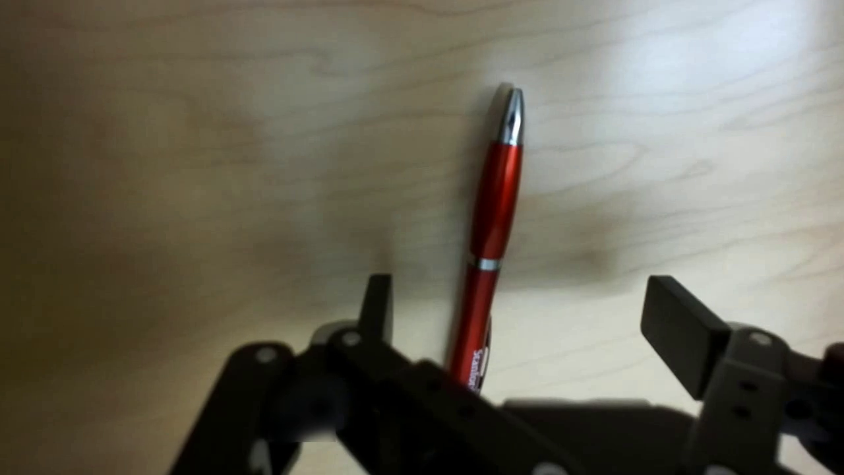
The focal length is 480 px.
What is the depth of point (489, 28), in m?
0.139
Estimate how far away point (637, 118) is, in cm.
15.3
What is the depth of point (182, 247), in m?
0.160
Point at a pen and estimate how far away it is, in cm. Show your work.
Location: (495, 197)
Edges: (470, 234), (508, 241)
Apparent span = sqrt((508 - 470)^2 + (241 - 234)^2) = 39 px
Physical span: about 1.3 cm
Depth = focal length * physical span / apparent span = 480 * 1.3 / 39 = 16.0 cm
